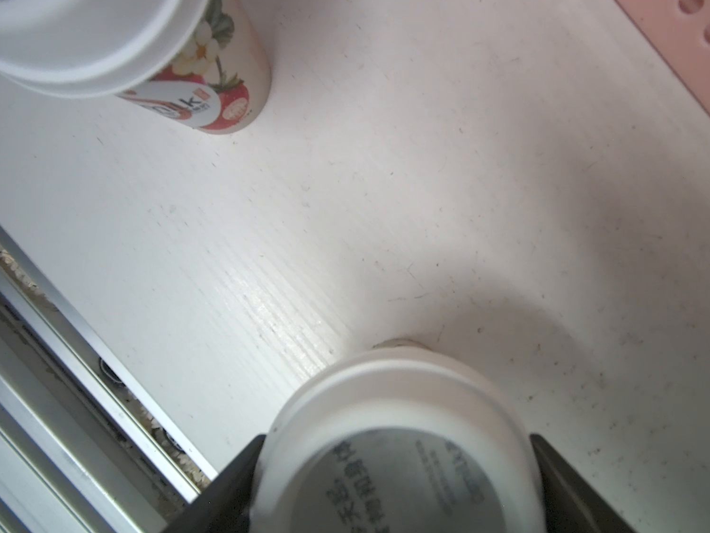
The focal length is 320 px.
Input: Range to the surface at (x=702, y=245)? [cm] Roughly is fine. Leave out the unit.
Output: 12
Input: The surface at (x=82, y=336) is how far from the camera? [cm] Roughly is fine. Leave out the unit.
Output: 17
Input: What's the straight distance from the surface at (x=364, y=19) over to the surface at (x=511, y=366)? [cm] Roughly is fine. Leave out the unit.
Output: 16
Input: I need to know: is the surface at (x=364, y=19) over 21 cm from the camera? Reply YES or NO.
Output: NO.
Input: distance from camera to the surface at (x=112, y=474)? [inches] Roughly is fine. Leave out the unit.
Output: 7
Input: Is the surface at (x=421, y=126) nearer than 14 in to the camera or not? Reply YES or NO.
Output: YES.
